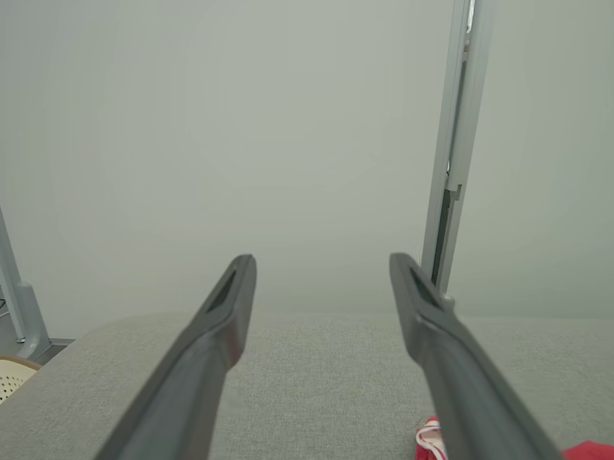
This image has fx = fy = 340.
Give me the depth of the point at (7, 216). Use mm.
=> 819
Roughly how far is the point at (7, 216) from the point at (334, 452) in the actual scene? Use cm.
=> 94.0
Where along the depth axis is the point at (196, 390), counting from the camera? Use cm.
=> 6.6
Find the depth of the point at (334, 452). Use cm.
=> 26.4
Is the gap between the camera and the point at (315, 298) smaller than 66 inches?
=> yes
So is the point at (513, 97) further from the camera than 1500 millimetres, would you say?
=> no
